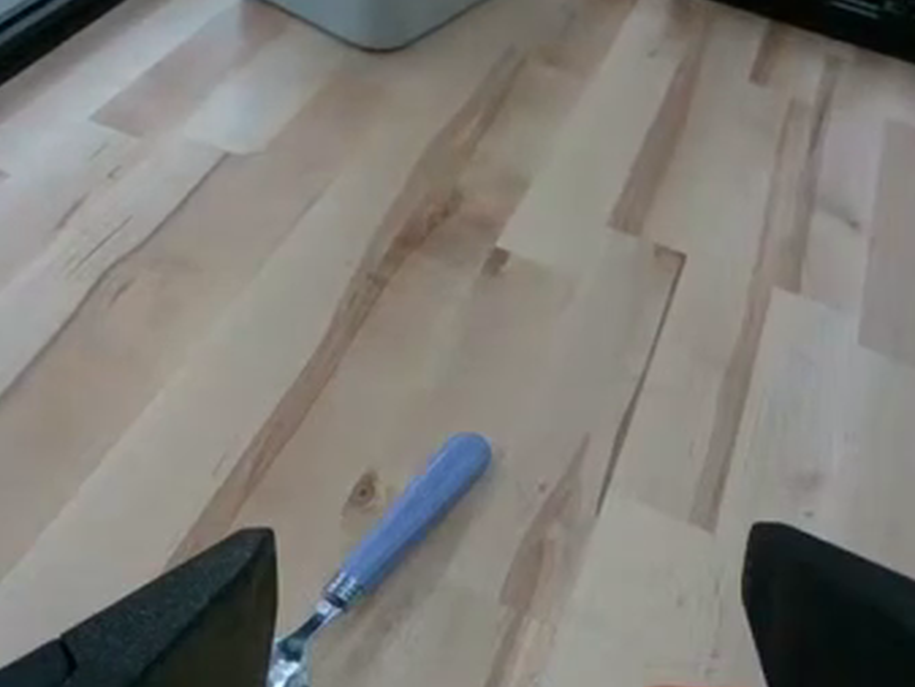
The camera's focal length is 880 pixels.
**how far is the blue patterned handle in front of gripper along the direction its pointing**
8.1in

